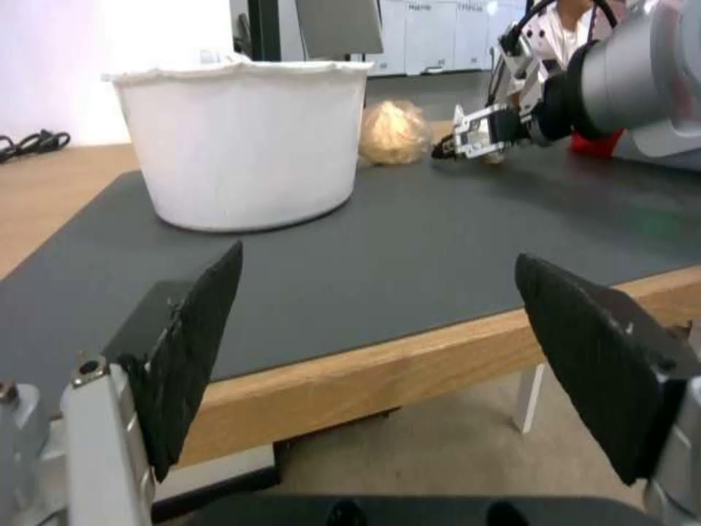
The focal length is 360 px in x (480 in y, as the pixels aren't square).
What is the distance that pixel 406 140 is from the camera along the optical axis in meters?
0.445

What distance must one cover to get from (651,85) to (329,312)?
0.273 meters

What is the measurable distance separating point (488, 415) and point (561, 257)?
1.135 meters

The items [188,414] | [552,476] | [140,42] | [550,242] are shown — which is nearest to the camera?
[188,414]

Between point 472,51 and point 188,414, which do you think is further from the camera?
point 472,51

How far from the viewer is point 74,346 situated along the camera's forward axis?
0.169m

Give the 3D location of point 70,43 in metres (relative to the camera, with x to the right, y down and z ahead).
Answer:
(-0.519, -0.306, 0.643)

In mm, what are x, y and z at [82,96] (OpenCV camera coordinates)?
(-513, -242, 666)

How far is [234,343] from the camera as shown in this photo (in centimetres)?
17.1

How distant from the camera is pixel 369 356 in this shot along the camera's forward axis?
16.5cm

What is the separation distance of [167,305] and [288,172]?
183mm

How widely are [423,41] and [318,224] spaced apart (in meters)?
2.957

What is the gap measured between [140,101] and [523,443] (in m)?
1.261

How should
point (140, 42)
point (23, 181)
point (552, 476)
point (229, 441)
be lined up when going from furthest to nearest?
point (552, 476) → point (140, 42) → point (23, 181) → point (229, 441)

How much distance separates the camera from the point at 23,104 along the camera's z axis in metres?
0.647

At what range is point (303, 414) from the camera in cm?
16.1

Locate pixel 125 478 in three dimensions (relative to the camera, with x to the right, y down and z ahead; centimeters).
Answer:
(-3.7, 2.6, 5.7)

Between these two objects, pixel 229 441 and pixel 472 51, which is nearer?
pixel 229 441

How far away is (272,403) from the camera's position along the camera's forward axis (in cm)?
15.5

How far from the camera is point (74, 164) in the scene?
1.679 ft

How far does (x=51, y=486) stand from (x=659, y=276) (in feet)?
0.956

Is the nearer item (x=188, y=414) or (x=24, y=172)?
(x=188, y=414)

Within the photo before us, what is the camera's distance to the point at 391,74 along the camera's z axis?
282.5 centimetres
